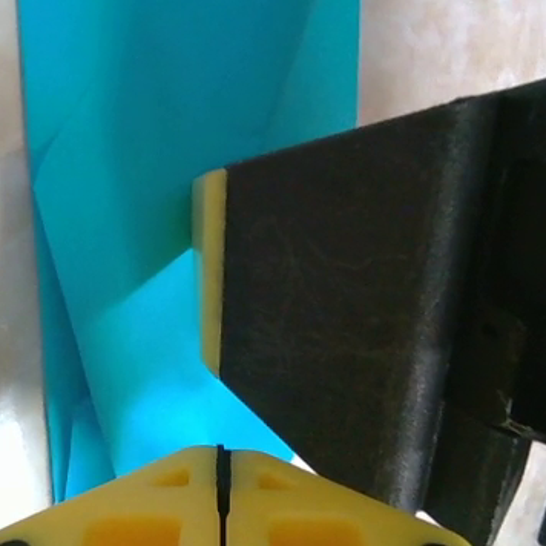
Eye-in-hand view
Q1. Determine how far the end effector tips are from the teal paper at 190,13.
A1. 0.089m.

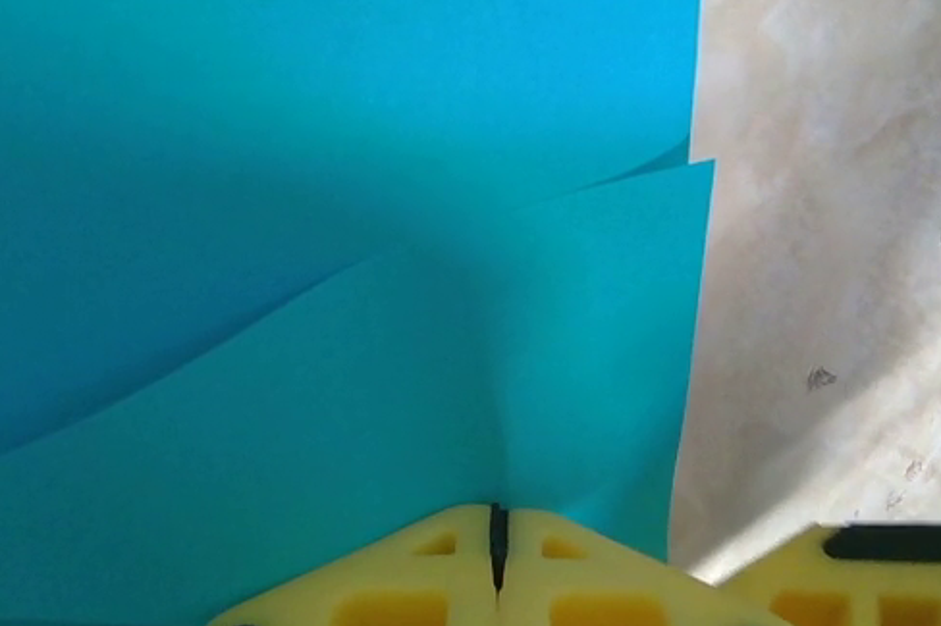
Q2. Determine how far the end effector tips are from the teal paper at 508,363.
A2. 0.025m.

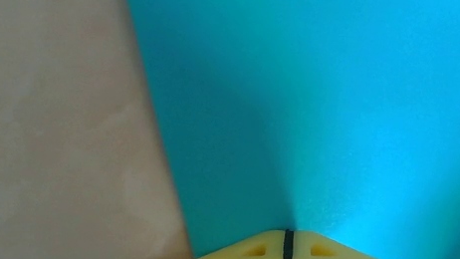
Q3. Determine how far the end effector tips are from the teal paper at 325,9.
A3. 0.057m.

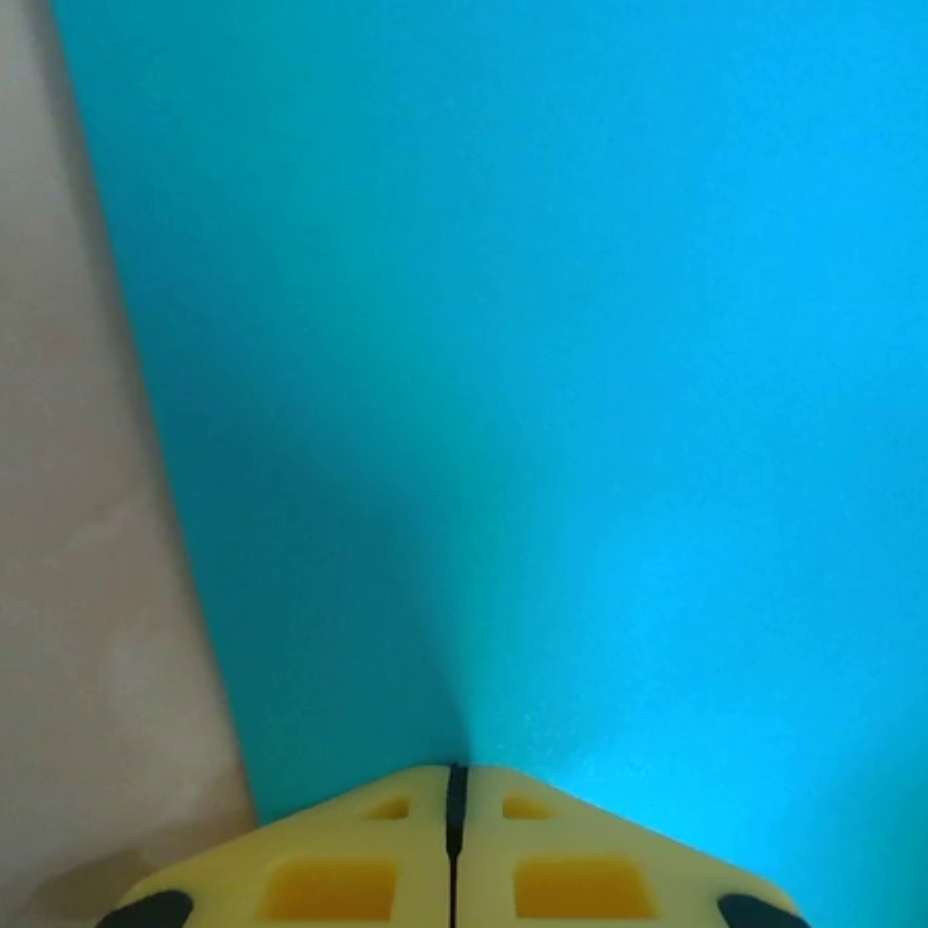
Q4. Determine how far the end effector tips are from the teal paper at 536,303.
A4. 0.057m.

